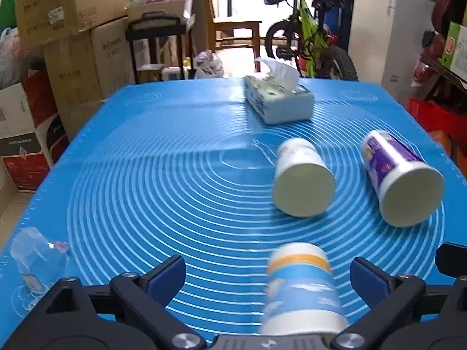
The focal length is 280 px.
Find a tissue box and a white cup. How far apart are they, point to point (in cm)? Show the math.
Tissue box: at (278, 100), depth ≈ 42.6 cm
White cup: at (302, 184), depth ≈ 27.7 cm
Gap across the image ≈ 14.0 cm
Depth gap = 42.6 − 27.7 = 14.9 cm
Total distance = √(gap across the image² + depth gap²) = √(14.0² + 14.9²) = 20.4 cm
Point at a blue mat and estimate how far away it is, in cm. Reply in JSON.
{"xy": [138, 180], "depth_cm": 33.8}
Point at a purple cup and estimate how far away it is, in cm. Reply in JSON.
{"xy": [400, 180], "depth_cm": 25.5}
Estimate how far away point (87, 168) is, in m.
0.353
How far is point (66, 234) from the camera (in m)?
0.262
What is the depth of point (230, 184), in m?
0.337
